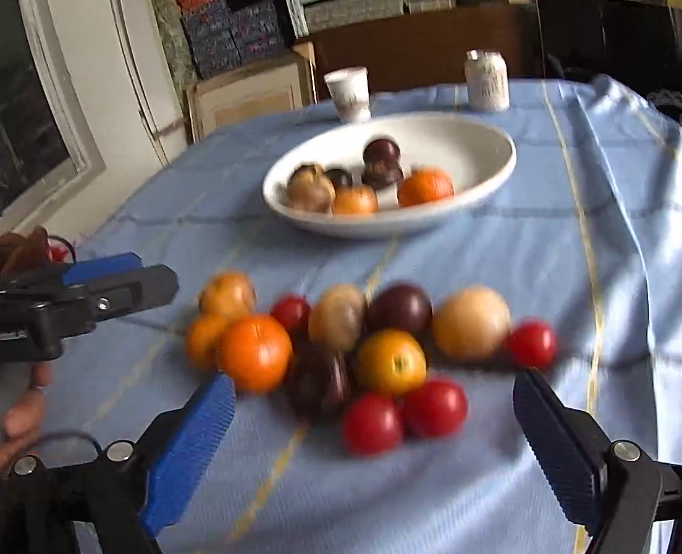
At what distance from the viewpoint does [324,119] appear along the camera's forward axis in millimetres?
664

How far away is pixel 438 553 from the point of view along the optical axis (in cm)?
12.7

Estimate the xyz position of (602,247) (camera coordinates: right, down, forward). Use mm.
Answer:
(195, -21, 237)

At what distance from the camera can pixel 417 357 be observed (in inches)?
7.29

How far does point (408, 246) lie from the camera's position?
30.3 cm

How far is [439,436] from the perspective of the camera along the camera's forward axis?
16.4 cm

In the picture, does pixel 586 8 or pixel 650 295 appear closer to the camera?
pixel 650 295

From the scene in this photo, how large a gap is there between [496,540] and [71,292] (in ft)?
0.68

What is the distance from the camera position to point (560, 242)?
0.26 meters

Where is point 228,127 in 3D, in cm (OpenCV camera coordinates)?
(-26.4, -34.1, 80.6)

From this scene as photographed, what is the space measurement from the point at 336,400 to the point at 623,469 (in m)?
0.15

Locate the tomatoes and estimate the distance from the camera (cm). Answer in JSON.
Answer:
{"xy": [436, 409], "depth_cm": 16.2}

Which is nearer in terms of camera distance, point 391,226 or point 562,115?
point 391,226

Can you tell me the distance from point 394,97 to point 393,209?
42.7cm

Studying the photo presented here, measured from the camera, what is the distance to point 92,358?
294 millimetres

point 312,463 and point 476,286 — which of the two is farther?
point 476,286

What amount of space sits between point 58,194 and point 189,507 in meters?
1.48

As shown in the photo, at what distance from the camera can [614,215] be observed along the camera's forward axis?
0.25 m
